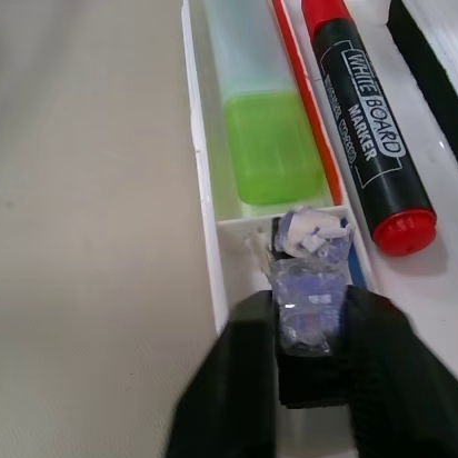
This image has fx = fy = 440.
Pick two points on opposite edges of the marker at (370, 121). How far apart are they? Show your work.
Physical size ≈ 1.8 cm
Opposite edges: (339, 132), (393, 114)
Apparent size = √((393 - 339)² + (132 - 114)²) = 57 px
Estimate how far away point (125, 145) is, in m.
0.16
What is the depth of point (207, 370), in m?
0.07
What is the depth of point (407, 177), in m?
0.13
